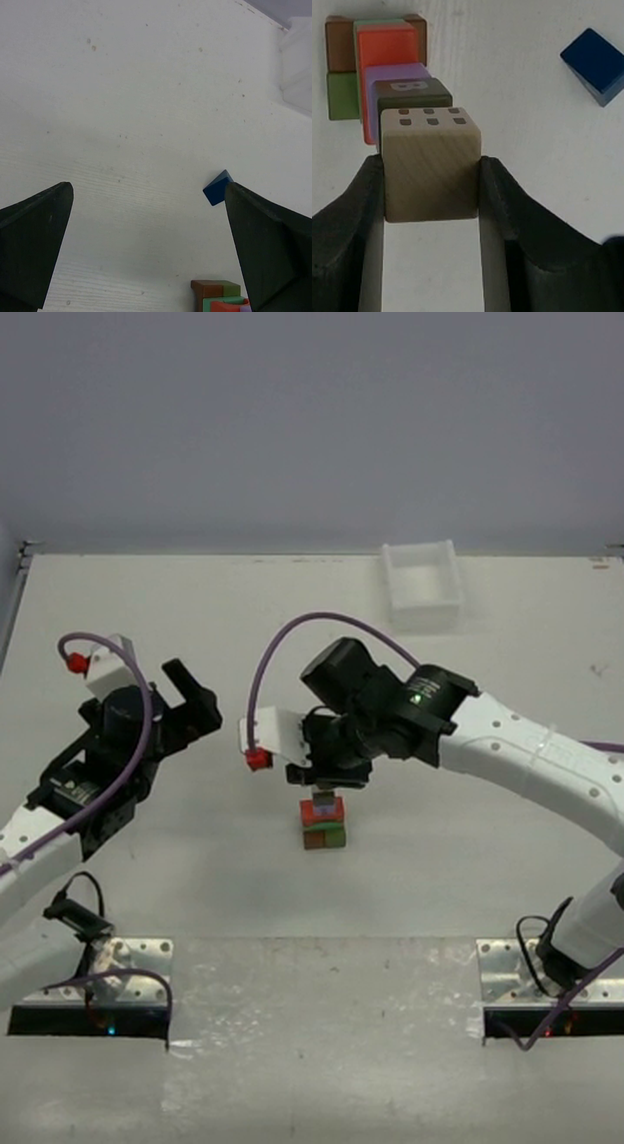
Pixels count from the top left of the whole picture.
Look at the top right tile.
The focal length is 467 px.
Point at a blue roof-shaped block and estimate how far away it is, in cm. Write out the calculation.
Pixel: (597, 65)
Edge pixels: (574, 39), (622, 90)
Apparent size = sqrt((622 - 574)^2 + (90 - 39)^2) = 70 px
Real size ≈ 5.0 cm
Depth = focal length * real size / apparent size = 467 * 5.0 / 70 = 33.4 cm
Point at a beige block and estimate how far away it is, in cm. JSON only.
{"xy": [430, 168], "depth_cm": 14.1}
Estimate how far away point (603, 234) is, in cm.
38.6
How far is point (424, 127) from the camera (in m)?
0.142
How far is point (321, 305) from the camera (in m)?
0.053
